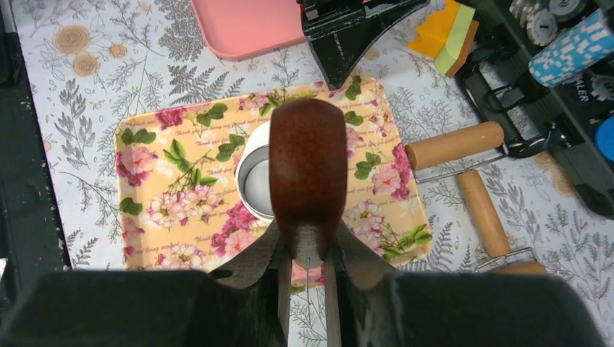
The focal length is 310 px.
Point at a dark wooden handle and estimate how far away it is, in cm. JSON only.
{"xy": [308, 147], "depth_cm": 6.3}
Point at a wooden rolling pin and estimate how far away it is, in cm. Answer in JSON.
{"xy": [438, 150], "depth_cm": 32.9}
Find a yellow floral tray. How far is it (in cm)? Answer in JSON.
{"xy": [190, 225], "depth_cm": 31.5}
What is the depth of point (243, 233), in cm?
31.6
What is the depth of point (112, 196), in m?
0.321
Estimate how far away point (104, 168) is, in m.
0.329
